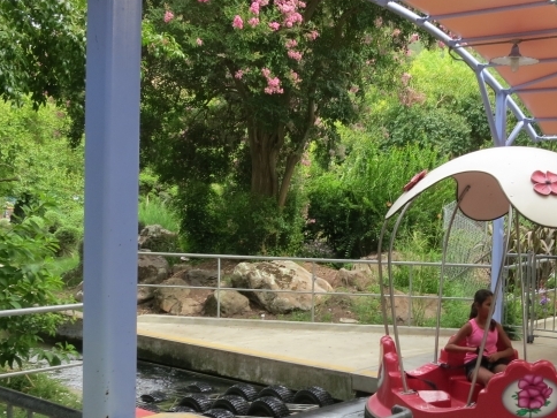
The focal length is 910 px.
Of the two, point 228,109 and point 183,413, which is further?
point 228,109

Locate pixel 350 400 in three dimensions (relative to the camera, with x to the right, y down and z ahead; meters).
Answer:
(0.80, 2.12, 9.96)

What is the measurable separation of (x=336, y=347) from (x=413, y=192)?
4.92 m

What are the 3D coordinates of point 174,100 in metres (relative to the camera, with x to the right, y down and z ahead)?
(-2.04, -2.14, 18.54)

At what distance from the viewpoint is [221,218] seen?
768 inches

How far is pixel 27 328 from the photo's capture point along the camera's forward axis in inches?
353

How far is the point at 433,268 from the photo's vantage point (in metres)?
15.7

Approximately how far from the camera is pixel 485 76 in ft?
37.2

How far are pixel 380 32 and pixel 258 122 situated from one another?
9.58 feet

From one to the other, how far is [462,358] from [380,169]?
12.5m

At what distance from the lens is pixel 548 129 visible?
12591 millimetres

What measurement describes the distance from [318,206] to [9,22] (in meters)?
11.2

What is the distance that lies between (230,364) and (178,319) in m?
2.96

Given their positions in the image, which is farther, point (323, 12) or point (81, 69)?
point (323, 12)

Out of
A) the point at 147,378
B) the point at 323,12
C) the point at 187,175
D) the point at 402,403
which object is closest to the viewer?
the point at 402,403

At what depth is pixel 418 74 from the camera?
37015mm

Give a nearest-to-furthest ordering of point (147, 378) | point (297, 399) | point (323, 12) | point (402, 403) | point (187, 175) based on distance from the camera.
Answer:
point (402, 403)
point (297, 399)
point (147, 378)
point (323, 12)
point (187, 175)

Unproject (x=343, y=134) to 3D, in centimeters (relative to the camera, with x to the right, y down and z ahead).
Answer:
(179, -203, 2474)

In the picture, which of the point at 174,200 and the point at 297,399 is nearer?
the point at 297,399

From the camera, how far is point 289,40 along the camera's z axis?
651 inches

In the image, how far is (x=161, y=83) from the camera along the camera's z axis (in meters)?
18.2

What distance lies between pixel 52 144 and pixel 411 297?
15645 mm

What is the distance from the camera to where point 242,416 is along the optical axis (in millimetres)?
9031
